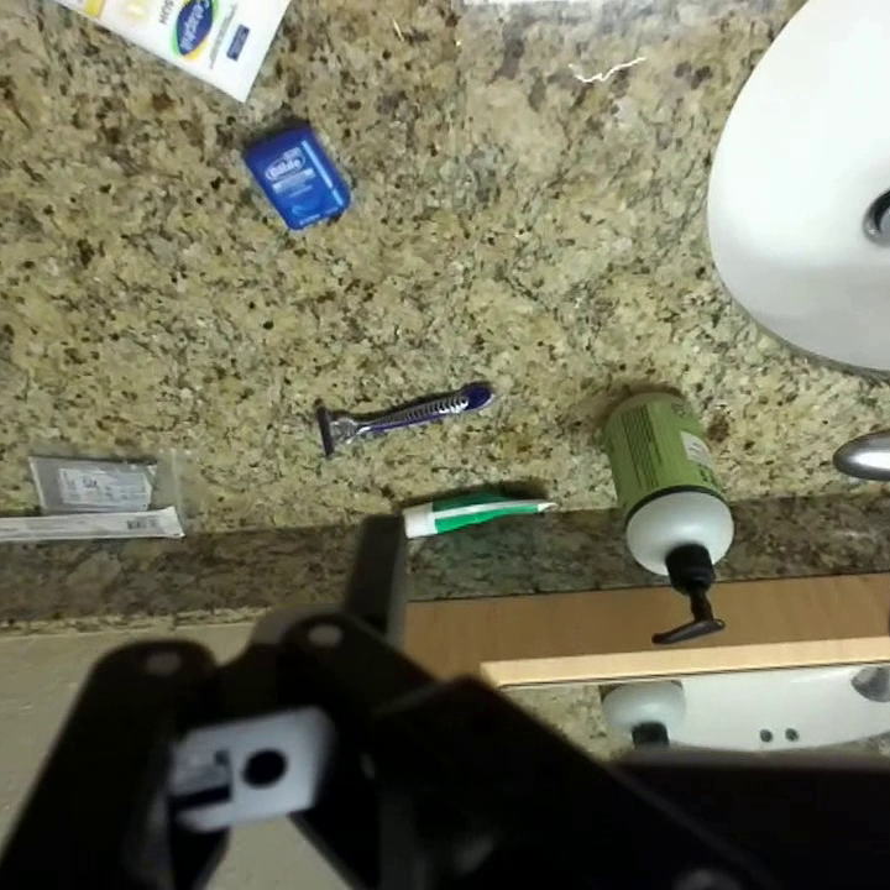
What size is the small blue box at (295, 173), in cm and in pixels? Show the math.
Actual span ≈ 5.1 cm
Edge pixels: (271, 136), (324, 218)
Apparent span = √((324 − 271)² + (218 − 136)²) = 98 px
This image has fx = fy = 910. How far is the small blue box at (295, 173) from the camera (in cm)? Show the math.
Distance = focal length × actual span / apparent span = 910 × 5.1 / 98 = 47.4 cm
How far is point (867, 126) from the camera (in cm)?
52.1
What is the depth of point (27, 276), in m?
0.552
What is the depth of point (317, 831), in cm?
11.2
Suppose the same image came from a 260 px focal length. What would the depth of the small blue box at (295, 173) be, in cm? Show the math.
Distance = focal length × actual span / apparent span = 260 × 5.1 / 98 = 13.5 cm
